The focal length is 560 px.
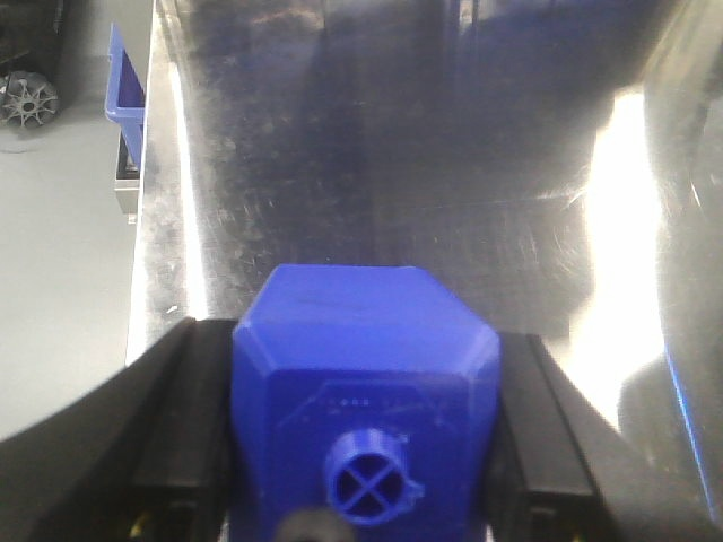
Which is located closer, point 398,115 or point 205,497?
point 205,497

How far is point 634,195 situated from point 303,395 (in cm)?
36.8

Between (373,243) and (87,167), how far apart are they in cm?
146.4

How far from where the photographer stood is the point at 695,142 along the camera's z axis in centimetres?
40.6

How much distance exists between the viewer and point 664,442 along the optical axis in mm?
300

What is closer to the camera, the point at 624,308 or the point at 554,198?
the point at 624,308

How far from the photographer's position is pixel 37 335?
4.384 feet

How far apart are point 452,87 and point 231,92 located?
0.17 meters

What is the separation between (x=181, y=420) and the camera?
88 mm

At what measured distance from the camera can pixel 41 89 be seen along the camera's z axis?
5.189 ft

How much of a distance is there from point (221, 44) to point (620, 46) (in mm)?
324

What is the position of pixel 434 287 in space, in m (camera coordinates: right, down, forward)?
(0.019, 0.009, 0.120)

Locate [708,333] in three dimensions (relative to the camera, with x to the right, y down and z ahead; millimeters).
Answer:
(215, 53, 332)

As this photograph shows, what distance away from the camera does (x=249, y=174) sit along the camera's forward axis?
38.8 centimetres

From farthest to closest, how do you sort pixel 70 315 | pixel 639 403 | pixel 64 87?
pixel 64 87 > pixel 70 315 > pixel 639 403

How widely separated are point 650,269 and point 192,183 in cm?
30.5

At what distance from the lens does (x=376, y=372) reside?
7.9 cm

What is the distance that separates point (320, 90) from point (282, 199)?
4.10 inches

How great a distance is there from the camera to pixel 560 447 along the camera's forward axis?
0.08 metres

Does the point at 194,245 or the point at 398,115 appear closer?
the point at 194,245

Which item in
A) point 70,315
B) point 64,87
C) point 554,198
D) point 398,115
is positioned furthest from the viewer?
point 64,87

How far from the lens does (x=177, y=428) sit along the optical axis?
0.09 metres

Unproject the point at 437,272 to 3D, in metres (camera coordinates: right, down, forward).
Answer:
(0.057, 0.018, 0.350)
